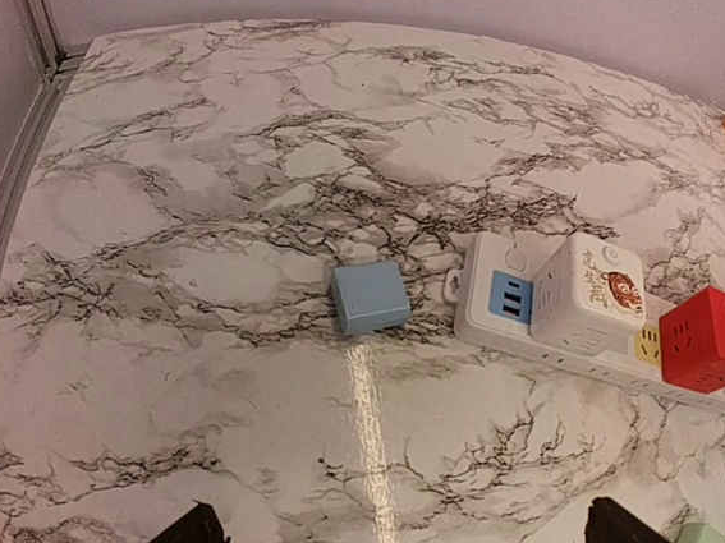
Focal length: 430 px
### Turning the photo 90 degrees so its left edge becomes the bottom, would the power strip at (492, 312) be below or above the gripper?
Above

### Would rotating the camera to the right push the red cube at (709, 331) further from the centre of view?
No

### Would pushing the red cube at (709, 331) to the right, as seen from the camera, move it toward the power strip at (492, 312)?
No

